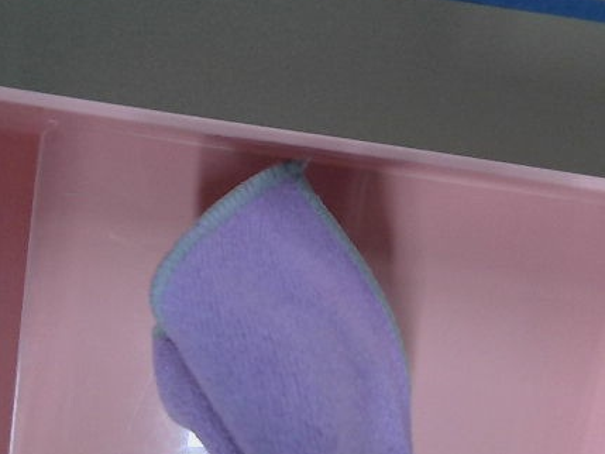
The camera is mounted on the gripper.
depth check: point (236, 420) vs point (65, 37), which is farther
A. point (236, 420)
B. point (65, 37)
B. point (65, 37)
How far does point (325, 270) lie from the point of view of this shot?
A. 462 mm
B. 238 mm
B. 238 mm
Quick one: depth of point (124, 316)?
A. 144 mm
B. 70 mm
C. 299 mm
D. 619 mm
C. 299 mm
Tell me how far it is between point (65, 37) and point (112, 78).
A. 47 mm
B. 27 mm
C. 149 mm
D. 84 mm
B. 27 mm
